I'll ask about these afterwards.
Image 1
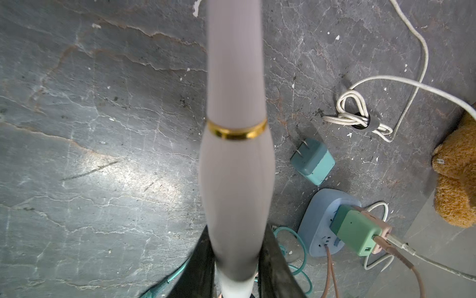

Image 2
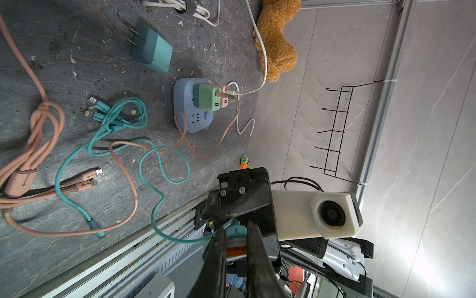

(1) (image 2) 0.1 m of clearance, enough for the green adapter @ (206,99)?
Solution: yes
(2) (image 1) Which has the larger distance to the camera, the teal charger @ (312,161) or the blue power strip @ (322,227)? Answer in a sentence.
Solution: The blue power strip is farther.
